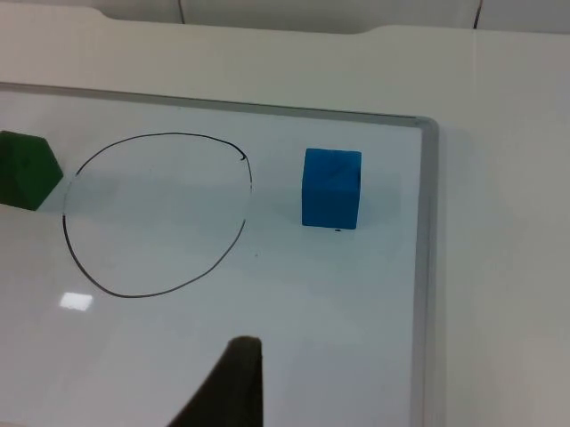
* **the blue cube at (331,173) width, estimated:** 4.7 centimetres
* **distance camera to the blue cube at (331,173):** 45.3 centimetres
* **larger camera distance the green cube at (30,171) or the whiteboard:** The green cube
